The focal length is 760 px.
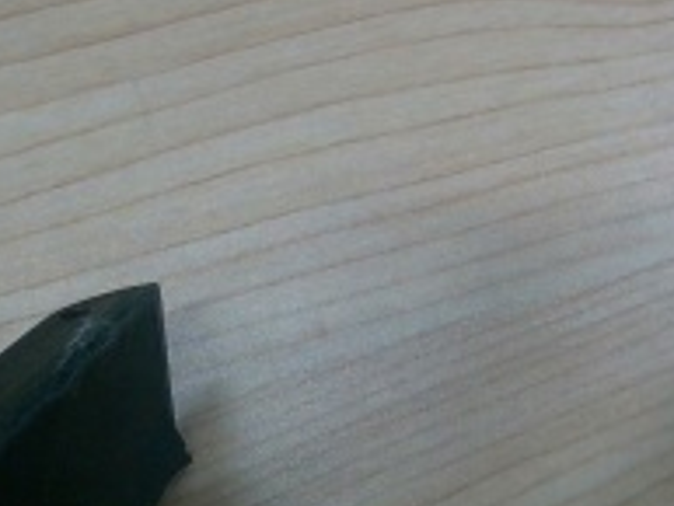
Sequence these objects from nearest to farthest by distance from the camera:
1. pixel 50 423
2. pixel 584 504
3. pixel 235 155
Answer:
1. pixel 50 423
2. pixel 584 504
3. pixel 235 155

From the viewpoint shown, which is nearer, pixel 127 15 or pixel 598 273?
pixel 598 273

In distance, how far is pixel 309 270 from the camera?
0.114m

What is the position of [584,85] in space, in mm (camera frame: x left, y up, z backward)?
(-42, 28, -126)

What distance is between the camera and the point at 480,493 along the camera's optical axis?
9.5 cm

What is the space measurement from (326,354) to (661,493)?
4.9 cm

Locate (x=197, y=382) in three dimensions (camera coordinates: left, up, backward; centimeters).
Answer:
(1.9, -1.8, -10.7)

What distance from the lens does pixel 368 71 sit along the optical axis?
0.432 ft

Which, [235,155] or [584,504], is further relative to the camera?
[235,155]

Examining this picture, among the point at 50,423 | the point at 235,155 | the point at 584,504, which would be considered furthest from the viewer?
the point at 235,155

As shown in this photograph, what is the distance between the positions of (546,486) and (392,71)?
0.073m

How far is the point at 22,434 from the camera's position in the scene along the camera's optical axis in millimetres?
67

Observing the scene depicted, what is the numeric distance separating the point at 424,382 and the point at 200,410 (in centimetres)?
3.1

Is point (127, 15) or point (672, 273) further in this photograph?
point (127, 15)

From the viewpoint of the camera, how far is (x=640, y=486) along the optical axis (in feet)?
0.304

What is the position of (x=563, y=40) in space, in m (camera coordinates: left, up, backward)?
(-0.040, 0.037, -0.131)

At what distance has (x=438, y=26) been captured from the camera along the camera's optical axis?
135 millimetres

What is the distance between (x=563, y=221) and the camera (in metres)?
0.113

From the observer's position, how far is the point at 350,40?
0.136 meters

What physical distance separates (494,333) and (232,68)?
0.065 metres

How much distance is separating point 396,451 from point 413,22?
7.7cm

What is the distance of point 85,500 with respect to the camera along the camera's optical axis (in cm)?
7.5

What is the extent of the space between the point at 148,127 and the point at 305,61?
29 millimetres
